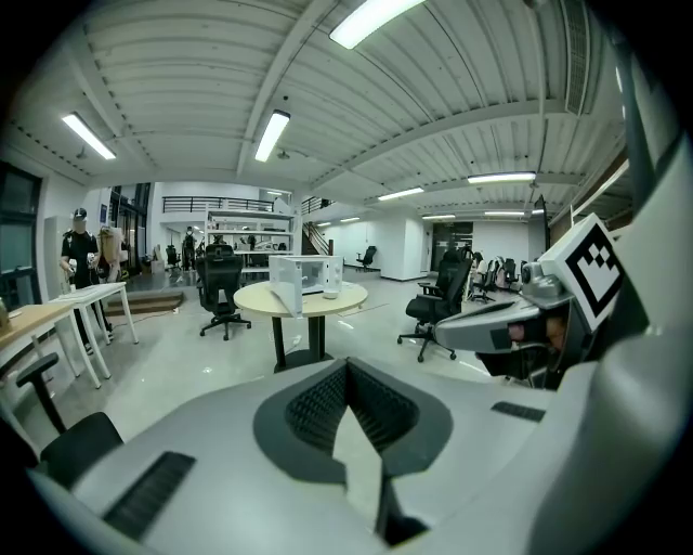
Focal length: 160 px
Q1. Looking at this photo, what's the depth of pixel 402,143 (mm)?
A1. Around 2004 mm.

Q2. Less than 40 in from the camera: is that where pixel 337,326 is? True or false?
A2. false

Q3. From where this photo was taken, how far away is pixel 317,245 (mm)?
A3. It's about 6642 mm away.

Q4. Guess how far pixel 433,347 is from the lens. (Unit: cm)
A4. Estimated at 178.5 cm.

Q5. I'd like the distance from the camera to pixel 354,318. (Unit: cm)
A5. Around 265.2 cm.

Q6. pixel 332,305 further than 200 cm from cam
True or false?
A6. false

